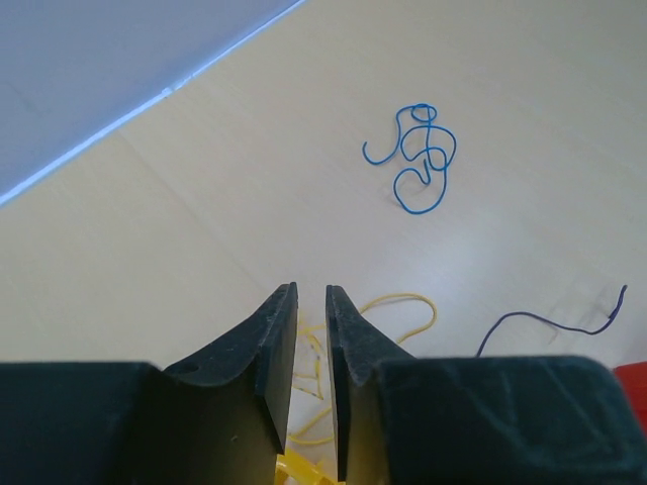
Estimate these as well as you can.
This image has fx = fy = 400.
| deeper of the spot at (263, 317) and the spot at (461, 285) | The spot at (461, 285) |
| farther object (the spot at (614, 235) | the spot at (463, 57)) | The spot at (463, 57) |
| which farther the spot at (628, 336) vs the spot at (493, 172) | The spot at (493, 172) |
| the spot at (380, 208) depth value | 0.340 m |
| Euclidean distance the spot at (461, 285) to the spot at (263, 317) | 0.240 m |
